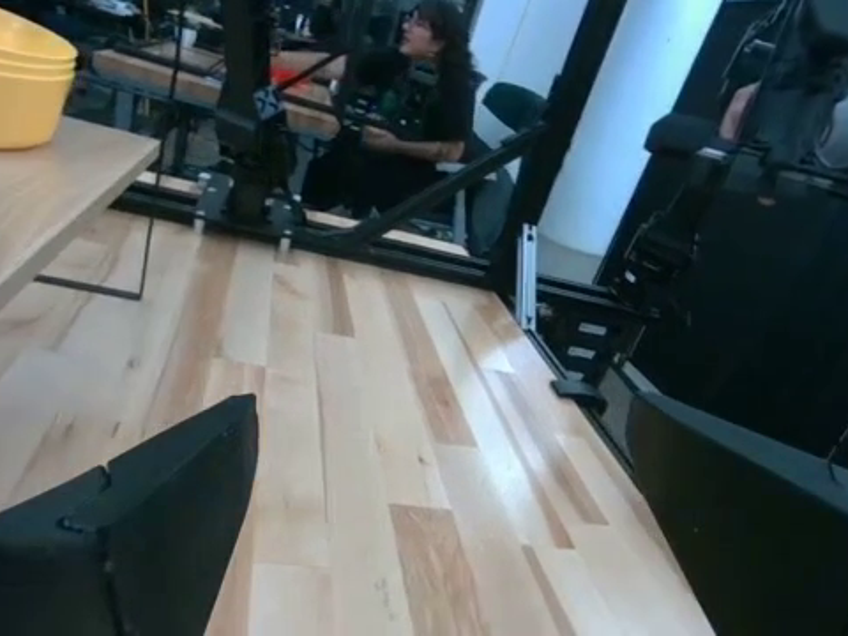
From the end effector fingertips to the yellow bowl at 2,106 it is thirty-four centimetres.
